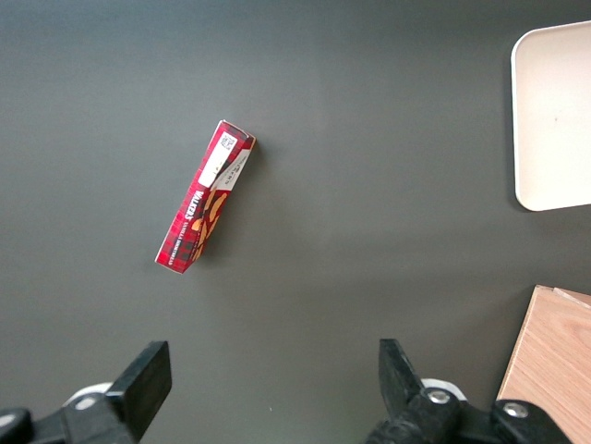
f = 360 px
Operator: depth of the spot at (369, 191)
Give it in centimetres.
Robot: 56.1 centimetres
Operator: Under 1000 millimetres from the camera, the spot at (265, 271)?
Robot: yes
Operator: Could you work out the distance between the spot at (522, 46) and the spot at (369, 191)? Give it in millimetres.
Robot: 303 millimetres
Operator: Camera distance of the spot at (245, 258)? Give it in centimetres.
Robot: 57.9 centimetres
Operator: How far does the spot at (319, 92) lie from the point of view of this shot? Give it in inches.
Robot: 21.1 inches
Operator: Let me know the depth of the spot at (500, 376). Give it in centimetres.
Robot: 61.2 centimetres
